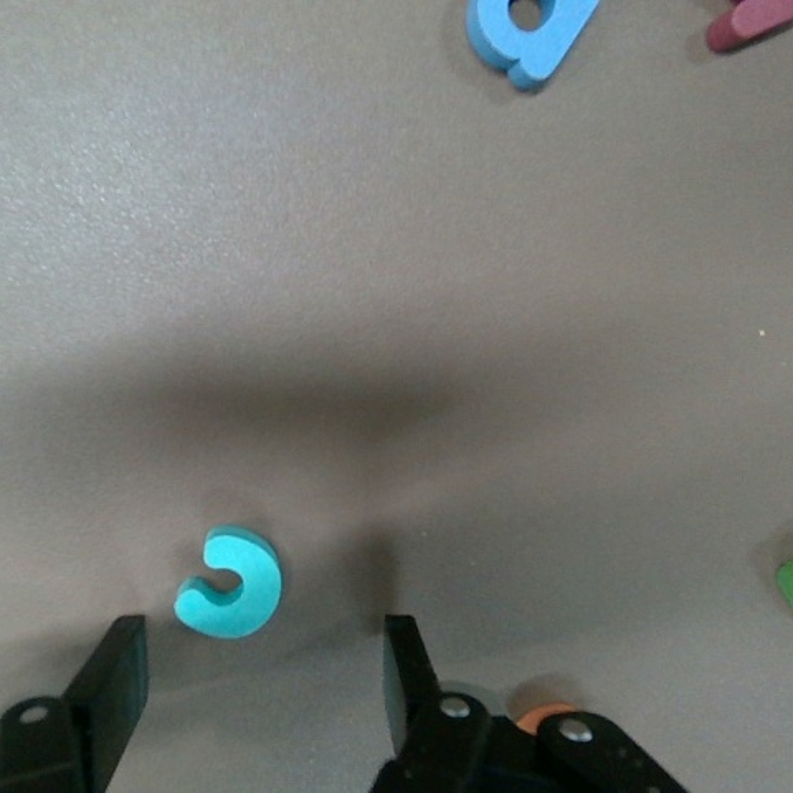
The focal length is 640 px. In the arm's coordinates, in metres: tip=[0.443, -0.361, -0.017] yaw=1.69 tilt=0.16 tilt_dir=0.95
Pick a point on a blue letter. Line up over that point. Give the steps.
Blue letter: at (524, 53)
Where the gripper would land: (263, 645)
Error right in the picture ≈ 0.059 m
Error up in the picture ≈ 0.138 m
Picture right, in the arm's axes = (cos(yaw), sin(yaw)) = (cos(1.69), sin(1.69)) = (-0.119, 0.993)
Picture up, in the arm's axes = (-sin(yaw), cos(yaw)) = (-0.993, -0.119)
Move = error right × picture right + error up × picture up = 0.059 × (-0.119, 0.993) + 0.138 × (-0.993, -0.119) = (-0.144, 0.042) m
Goal = tip + move = (0.443, -0.361) + (-0.144, 0.042) = (0.299, -0.319) m
Distance to move = √((-0.144)² + 0.042²) = 0.150 m
Lined up already (within 0.02 m)? 0.150 ≥ 0.02, so no
